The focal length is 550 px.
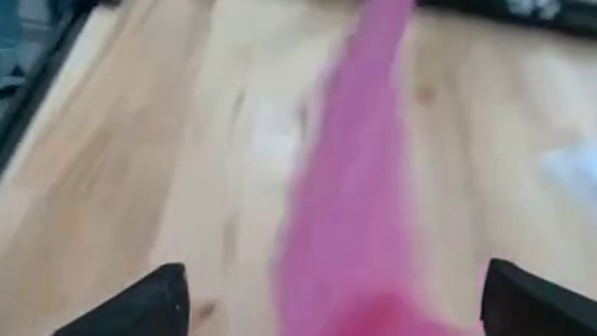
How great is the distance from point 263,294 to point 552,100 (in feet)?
1.14

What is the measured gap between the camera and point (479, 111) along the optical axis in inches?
18.50

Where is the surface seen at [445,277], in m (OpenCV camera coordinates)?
(0.089, 0.067, 0.334)

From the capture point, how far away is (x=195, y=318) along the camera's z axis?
280mm

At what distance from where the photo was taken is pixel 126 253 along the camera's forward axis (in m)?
0.30

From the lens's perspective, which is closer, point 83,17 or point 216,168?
point 216,168

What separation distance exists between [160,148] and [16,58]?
132.4 centimetres

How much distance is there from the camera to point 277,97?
16.90 inches

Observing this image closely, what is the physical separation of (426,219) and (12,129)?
0.28 meters

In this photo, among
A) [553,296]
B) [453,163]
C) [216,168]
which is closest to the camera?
[553,296]

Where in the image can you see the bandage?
(355, 240)

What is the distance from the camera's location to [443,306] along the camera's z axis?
318 mm

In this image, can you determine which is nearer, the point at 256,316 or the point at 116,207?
the point at 256,316

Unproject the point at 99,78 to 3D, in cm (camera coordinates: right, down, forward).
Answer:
(-14.6, -6.5, 40.3)

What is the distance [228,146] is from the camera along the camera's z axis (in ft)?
1.24

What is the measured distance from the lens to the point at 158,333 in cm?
8.5

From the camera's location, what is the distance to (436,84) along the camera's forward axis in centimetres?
48.8

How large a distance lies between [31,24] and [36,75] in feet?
4.00
